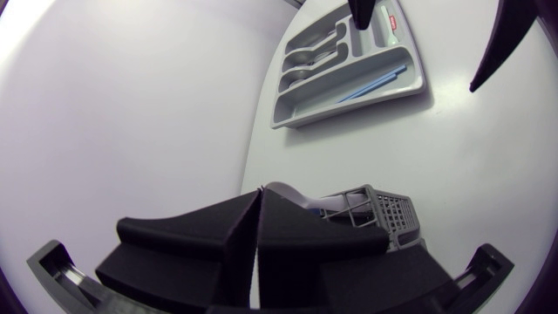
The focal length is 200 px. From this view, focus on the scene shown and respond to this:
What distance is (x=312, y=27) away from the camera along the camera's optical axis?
0.461m

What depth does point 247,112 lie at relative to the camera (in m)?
0.750

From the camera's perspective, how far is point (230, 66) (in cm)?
73.7

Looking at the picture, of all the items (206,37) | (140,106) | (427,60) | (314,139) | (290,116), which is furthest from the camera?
(206,37)

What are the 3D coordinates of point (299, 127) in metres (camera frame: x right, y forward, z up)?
(0.070, 0.480, 0.036)

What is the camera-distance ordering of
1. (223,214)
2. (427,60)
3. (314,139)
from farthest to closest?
1. (314,139)
2. (427,60)
3. (223,214)

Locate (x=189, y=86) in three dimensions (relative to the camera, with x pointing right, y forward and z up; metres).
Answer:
(-0.290, 0.646, 0.199)

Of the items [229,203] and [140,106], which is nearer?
[229,203]

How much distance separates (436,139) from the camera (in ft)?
0.635

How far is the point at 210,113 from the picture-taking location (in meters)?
0.676

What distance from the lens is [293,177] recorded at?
447 millimetres

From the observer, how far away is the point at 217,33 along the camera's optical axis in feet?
2.367

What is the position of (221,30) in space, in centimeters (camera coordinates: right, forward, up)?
(-21.0, 73.4, 48.2)

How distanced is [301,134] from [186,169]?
0.396 meters

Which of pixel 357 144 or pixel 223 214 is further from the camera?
pixel 357 144

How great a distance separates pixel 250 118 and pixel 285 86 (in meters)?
0.273

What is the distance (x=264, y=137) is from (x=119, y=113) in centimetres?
50.0

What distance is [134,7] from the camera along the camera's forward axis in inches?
20.82

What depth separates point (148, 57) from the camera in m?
0.569

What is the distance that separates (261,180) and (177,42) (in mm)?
603

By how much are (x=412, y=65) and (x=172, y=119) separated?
2.194ft

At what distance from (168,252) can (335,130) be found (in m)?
0.371
